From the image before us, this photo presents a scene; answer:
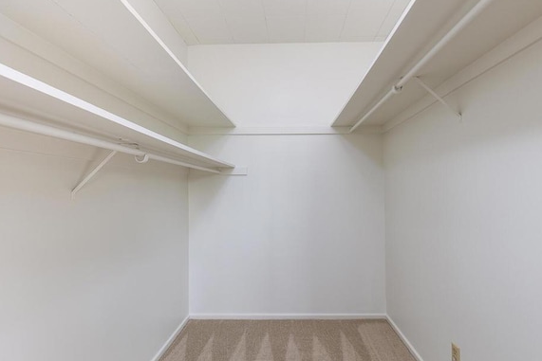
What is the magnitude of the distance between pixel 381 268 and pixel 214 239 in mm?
1685

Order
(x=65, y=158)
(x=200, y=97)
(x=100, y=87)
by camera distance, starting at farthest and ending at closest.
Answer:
(x=200, y=97) > (x=100, y=87) > (x=65, y=158)

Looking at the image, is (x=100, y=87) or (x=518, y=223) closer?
(x=518, y=223)

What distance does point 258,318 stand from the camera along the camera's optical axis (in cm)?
255

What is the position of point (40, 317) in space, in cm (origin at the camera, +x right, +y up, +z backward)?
(-92, -55, -107)

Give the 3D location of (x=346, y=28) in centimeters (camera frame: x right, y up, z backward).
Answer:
(70, 139, -239)

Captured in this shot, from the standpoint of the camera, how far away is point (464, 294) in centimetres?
135

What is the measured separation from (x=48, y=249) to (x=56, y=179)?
0.97 feet

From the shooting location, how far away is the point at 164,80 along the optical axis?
1564 mm

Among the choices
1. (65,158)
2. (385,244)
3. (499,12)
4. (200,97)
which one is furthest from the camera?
(385,244)

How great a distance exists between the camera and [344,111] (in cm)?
210

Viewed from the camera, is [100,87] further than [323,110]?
No

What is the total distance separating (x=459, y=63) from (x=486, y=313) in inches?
48.4

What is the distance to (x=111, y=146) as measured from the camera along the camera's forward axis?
110cm

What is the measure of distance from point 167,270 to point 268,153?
1387 mm

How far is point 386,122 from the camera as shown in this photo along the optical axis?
94.8 inches

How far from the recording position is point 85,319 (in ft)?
4.25

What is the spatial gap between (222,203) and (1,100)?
76.9 inches

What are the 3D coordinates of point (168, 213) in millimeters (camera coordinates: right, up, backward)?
(-846, -278, -2193)

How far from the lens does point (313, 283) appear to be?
256cm

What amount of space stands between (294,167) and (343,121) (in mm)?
630

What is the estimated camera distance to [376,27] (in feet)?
7.75
